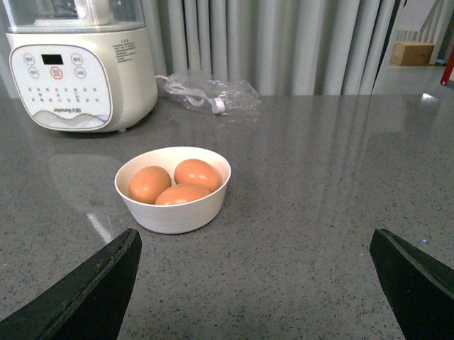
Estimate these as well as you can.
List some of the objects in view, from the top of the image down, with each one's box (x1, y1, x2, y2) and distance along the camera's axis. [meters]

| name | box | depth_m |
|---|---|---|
| white kitchen appliance | [1, 0, 157, 132] | 0.402 |
| clear plastic bag | [156, 74, 261, 115] | 0.620 |
| white bowl | [115, 147, 231, 234] | 0.256 |
| brown egg | [174, 159, 222, 193] | 0.302 |
| brown egg | [128, 166, 172, 204] | 0.285 |
| brown egg | [155, 183, 211, 205] | 0.263 |

